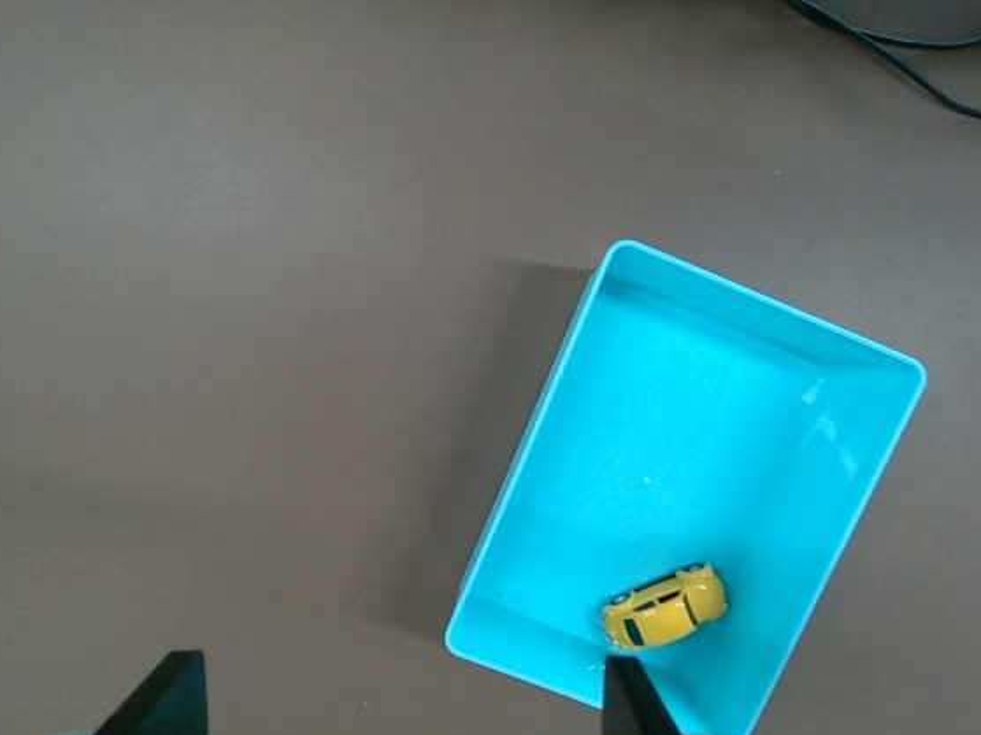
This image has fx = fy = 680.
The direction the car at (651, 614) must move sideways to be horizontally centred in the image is left.
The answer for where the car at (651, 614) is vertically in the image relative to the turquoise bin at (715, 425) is down.
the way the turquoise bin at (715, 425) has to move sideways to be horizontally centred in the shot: left.
